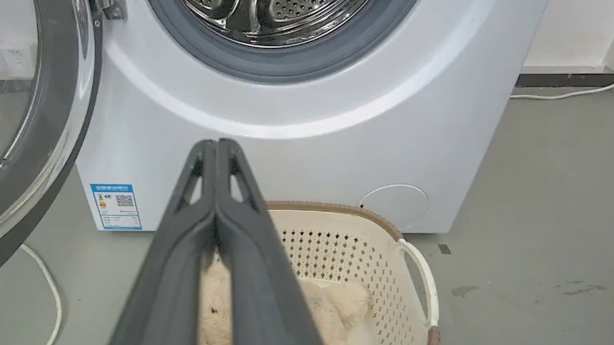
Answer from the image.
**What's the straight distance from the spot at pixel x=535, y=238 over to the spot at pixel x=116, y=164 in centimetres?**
Roughly 73.7 cm in a straight line.

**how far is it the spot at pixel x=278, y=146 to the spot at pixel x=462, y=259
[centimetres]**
Looks like 39.1 cm.

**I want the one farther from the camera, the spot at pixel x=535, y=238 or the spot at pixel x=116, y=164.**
I think the spot at pixel x=535, y=238.

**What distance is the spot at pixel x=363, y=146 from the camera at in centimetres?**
58.9 cm or so.

